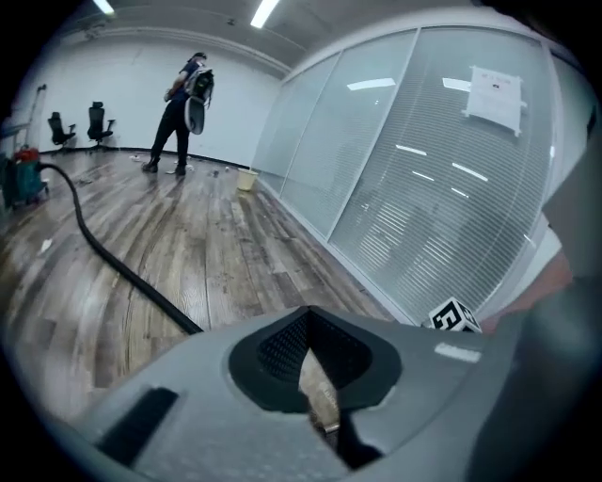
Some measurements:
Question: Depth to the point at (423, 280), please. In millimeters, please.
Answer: around 654 mm

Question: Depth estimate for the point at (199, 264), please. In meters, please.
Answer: around 0.552 m

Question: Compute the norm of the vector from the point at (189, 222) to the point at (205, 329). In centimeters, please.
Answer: around 70.2 cm

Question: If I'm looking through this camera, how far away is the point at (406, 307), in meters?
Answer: around 0.710 m

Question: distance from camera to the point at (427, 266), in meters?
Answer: around 0.644 m

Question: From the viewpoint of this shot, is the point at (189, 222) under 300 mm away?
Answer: no

